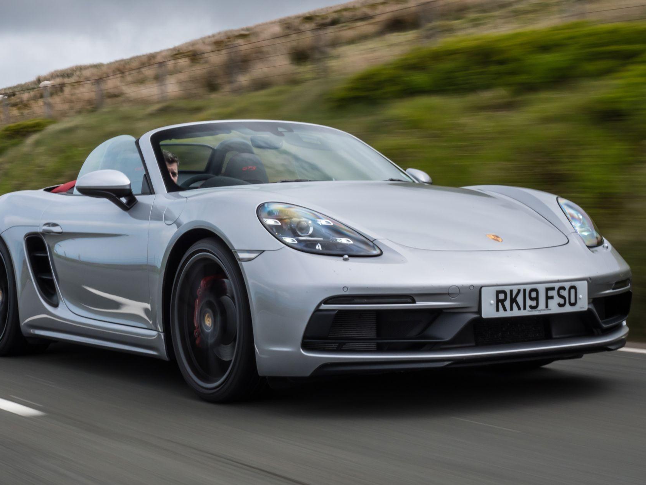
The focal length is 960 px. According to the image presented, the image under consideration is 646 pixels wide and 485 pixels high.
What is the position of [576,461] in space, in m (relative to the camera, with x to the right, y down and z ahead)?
(0.78, 0.67, 2.97)

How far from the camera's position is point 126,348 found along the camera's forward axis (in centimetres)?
460

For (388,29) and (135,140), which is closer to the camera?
(135,140)

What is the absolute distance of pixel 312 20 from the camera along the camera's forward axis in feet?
113

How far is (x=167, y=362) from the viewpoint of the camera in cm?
531

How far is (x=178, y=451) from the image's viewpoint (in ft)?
10.6

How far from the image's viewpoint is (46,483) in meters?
2.93

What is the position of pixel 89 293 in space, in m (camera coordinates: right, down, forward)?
(-1.19, 0.26, 4.90)

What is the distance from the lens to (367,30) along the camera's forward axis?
21493 millimetres

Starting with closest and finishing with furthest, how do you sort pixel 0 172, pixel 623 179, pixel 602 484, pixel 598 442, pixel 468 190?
pixel 602 484
pixel 598 442
pixel 468 190
pixel 623 179
pixel 0 172

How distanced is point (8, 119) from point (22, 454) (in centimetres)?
2337

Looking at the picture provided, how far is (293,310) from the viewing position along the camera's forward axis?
359cm

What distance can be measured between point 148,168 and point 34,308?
1.25m

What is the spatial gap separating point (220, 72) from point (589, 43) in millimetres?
10395

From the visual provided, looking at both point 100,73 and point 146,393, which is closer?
point 146,393

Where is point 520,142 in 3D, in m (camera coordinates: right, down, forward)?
(1.84, -0.93, 8.98)

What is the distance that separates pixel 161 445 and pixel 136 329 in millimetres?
1223

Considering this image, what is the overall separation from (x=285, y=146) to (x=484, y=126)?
5245 millimetres

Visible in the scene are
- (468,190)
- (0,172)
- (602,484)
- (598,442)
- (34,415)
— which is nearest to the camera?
(602,484)

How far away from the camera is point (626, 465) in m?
2.93

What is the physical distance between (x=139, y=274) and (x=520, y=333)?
1767 millimetres

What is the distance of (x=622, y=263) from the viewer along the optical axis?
4.13m

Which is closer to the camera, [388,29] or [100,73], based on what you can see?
[388,29]
